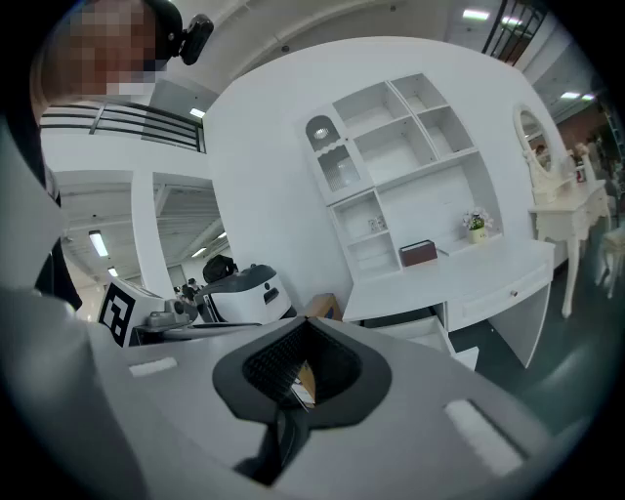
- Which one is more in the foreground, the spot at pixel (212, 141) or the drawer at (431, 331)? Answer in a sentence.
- Of the spot at pixel (212, 141) and the drawer at (431, 331), the shallower in depth is the drawer at (431, 331).
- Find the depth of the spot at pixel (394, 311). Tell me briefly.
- The spot at pixel (394, 311) sits 46.1cm from the camera.
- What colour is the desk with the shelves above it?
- White
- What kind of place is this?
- A large indoor space with furniture
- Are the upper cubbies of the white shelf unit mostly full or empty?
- Mostly empty
